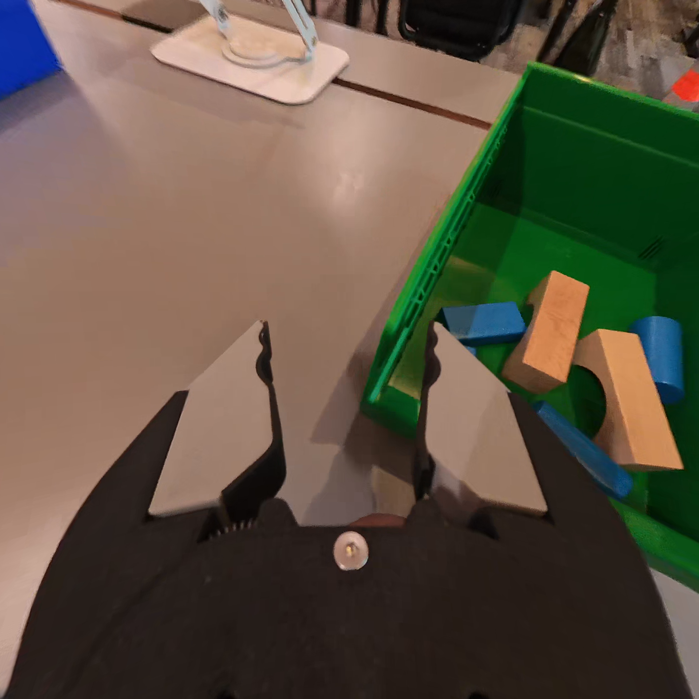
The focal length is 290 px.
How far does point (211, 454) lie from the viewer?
70mm

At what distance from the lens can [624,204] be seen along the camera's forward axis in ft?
0.865

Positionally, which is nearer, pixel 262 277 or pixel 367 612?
pixel 367 612

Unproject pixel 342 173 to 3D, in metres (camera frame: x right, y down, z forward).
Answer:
(-0.008, -0.187, 0.312)

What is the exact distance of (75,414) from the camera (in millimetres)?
188

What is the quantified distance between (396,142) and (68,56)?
0.425 meters

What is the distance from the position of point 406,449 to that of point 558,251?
245 millimetres

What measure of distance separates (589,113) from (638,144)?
4.6 cm

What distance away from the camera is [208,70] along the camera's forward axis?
1.222ft

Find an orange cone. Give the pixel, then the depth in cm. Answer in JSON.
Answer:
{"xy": [686, 85], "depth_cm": 109.0}

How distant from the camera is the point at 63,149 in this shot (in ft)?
0.961

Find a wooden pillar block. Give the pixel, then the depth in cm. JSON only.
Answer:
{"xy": [548, 332], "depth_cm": 20.3}

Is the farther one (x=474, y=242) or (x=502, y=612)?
(x=474, y=242)

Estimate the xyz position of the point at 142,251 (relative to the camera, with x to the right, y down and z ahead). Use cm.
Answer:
(-17.4, -8.3, 24.8)

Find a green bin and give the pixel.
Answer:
(492, 181)

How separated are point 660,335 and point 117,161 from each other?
1.625ft

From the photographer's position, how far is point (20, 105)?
0.318 meters

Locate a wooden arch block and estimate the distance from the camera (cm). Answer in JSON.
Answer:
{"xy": [631, 401], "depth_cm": 18.5}

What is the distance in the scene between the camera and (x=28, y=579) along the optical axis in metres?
0.151

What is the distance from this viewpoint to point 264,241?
26.3 centimetres

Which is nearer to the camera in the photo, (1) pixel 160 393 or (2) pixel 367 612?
(2) pixel 367 612
